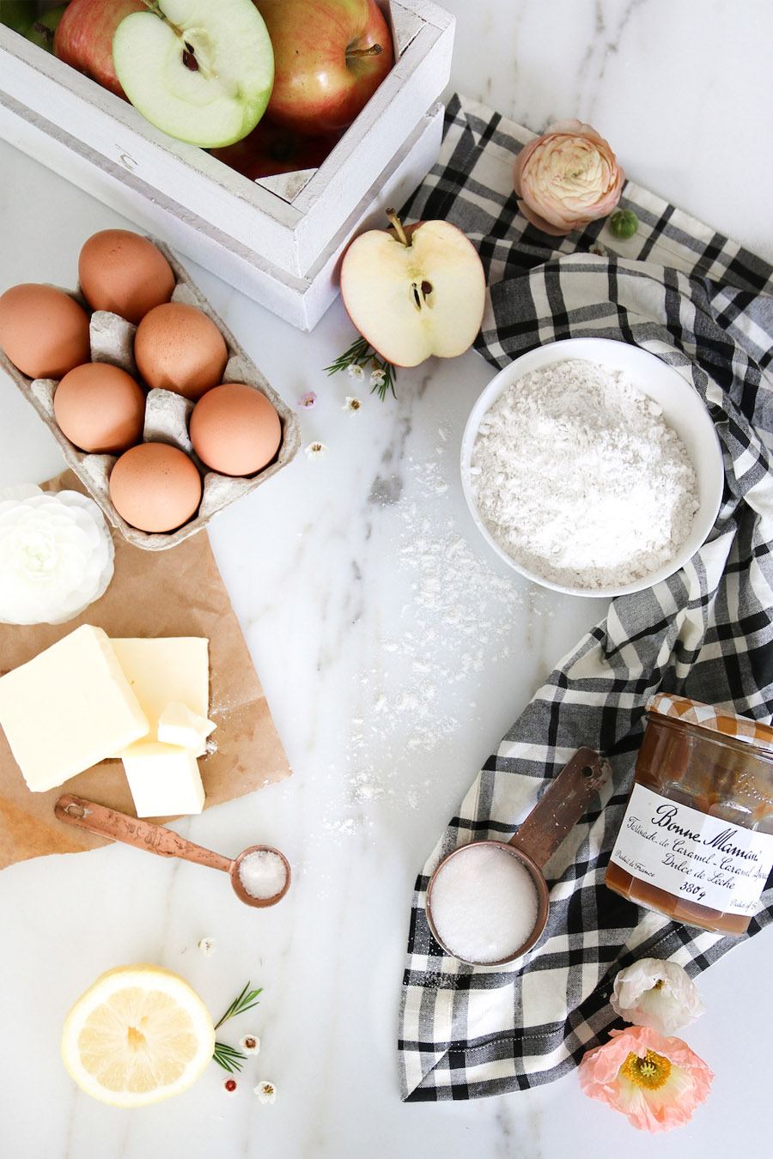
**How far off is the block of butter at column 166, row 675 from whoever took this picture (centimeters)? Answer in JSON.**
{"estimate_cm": 70.4}

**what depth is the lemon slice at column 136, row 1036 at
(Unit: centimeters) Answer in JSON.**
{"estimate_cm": 68.1}

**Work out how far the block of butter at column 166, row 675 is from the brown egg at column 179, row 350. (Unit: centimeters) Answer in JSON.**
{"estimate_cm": 16.3}

